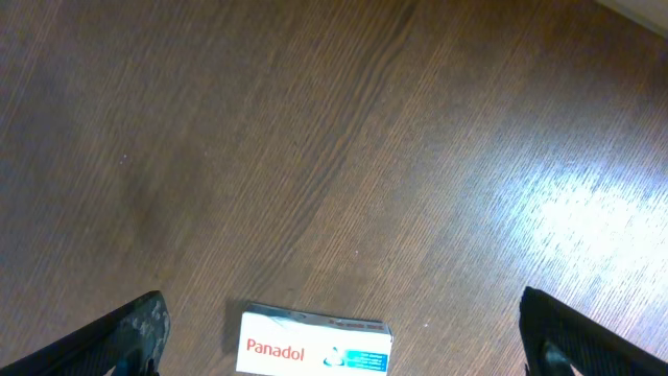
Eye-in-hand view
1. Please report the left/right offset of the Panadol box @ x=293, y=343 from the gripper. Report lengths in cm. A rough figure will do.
3 centimetres left
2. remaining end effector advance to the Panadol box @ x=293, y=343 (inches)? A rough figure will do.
5 inches
